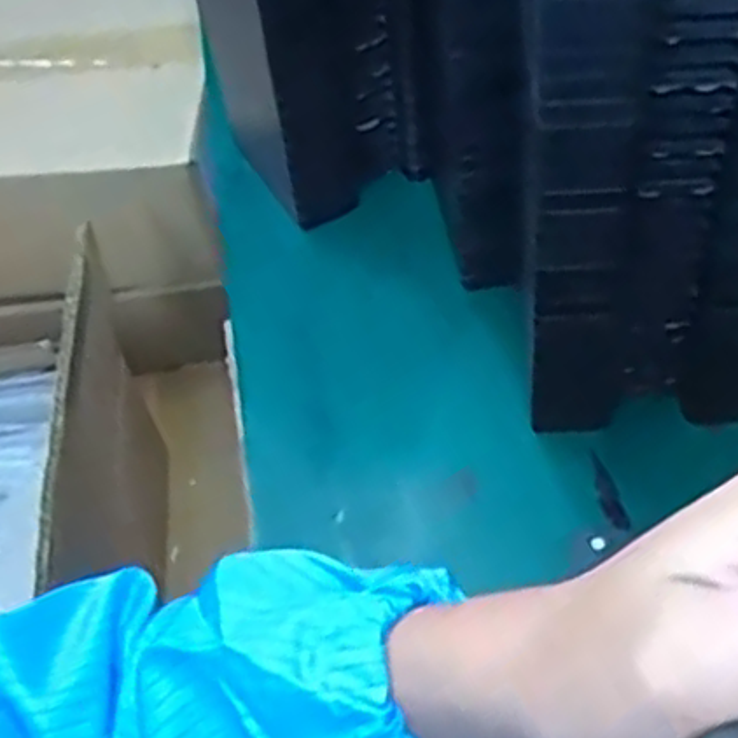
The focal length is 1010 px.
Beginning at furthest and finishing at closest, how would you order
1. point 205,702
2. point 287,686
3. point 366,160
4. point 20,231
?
point 20,231 > point 366,160 > point 205,702 > point 287,686

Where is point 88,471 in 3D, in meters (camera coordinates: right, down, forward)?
(-0.199, 0.070, 0.771)

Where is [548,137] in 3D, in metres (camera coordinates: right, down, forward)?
(0.073, -0.095, 0.401)

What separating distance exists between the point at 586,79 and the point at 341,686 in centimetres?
24.2

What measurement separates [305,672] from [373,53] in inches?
18.57

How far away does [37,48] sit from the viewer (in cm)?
90.3

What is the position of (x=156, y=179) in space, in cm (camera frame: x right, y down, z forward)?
(-16.6, -15.1, 81.0)

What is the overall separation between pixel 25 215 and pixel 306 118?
0.324 m

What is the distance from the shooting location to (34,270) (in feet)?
3.187

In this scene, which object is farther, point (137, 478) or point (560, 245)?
point (137, 478)

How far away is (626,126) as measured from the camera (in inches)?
15.96

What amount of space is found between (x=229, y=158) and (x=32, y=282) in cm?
32.5

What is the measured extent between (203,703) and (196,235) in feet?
1.944

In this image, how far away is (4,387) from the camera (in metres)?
0.775

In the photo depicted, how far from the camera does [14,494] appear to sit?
751mm

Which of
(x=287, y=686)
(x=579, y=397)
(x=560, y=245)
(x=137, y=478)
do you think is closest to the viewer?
(x=287, y=686)

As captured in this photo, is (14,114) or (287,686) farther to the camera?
(14,114)

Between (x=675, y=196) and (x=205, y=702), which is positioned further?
(x=675, y=196)

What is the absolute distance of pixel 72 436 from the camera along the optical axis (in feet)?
2.461

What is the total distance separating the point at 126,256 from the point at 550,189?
51.9 cm

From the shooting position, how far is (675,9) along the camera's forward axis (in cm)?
36.7

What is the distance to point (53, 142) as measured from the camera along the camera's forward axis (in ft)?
2.822

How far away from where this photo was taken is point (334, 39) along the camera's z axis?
2.089 ft
